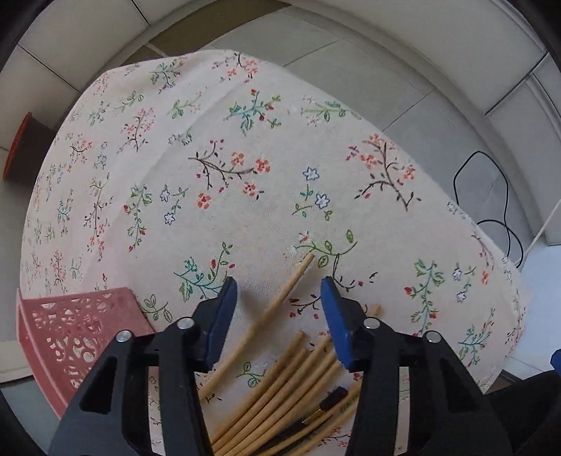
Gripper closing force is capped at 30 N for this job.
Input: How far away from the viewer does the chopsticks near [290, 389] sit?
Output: About 11.2cm from the camera.
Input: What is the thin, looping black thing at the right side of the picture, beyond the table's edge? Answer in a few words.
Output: a black cable
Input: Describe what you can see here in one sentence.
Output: My two dark gripper fingers are above several thin wooden sticks lying on a round table with a white floral cover, with an open container at the left and a tiled floor beyond.
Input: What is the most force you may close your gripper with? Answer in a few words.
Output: 30 N
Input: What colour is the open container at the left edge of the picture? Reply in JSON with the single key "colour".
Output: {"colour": "pink"}
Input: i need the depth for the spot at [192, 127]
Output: 14.3cm.
